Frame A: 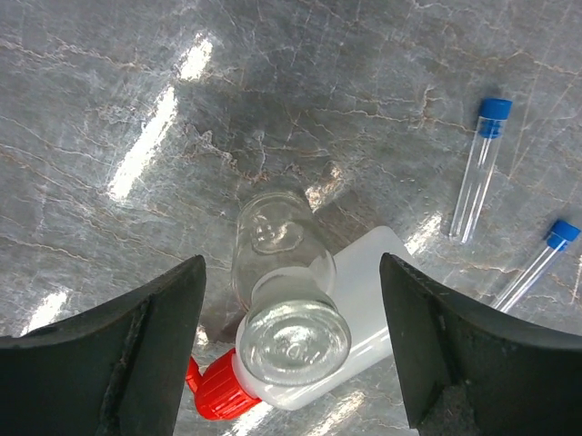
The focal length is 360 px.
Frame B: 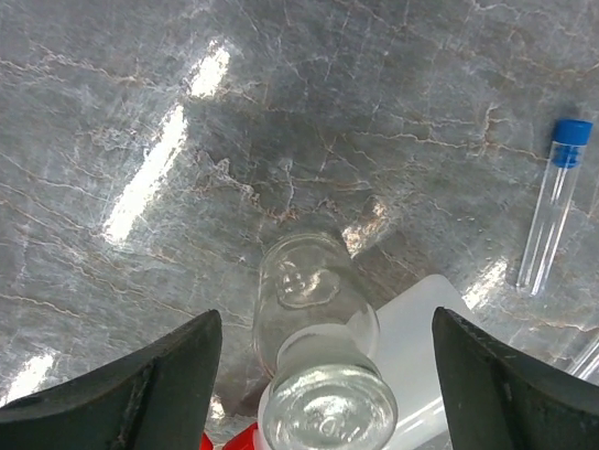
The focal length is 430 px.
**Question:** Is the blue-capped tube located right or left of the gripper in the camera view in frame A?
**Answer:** right

